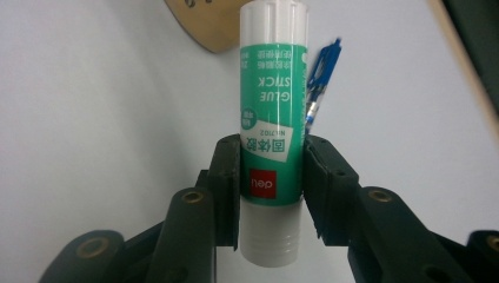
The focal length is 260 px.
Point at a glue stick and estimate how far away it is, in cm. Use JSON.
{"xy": [274, 19], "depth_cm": 7.2}
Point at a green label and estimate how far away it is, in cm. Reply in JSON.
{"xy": [272, 61], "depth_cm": 7.4}
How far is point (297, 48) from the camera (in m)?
0.075
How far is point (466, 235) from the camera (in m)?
0.261
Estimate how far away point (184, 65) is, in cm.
15.8
